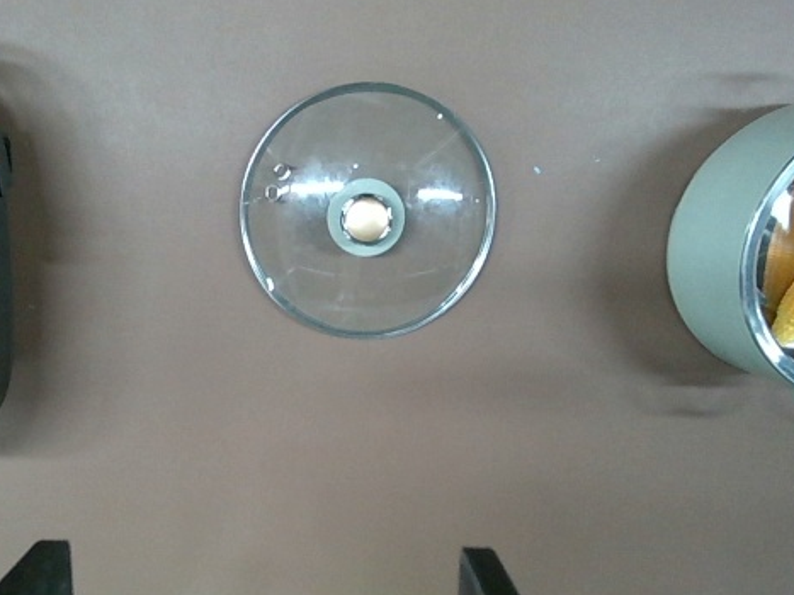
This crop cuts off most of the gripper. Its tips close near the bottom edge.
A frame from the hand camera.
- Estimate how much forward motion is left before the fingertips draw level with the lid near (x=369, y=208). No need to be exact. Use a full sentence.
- The approach depth from the fingertips to the lid near (x=369, y=208) is about 17 inches.
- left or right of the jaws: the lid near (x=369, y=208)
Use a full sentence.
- To center on the lid near (x=369, y=208), the arm must translate right.
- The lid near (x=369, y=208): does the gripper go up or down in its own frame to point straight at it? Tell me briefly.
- Move up.
